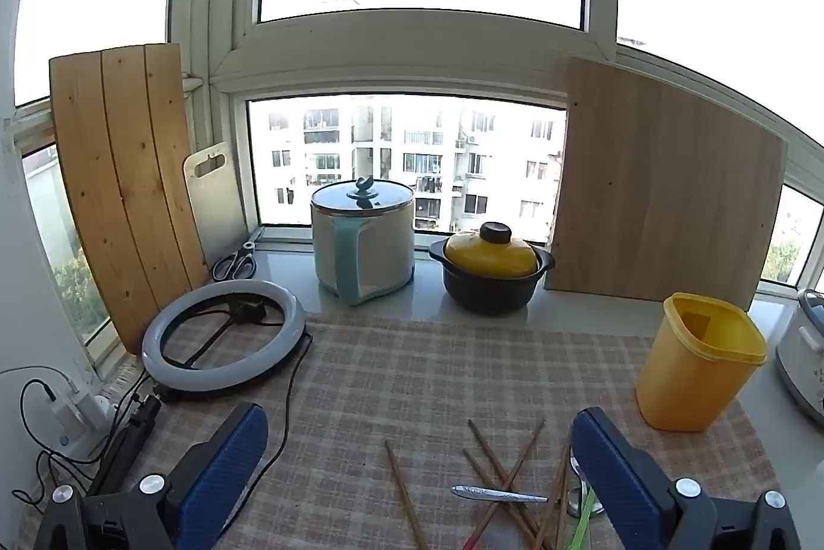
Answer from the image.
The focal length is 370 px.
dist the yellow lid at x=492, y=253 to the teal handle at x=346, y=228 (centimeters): 21.2
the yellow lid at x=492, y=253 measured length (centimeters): 14.1
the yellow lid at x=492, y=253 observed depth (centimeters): 52.9
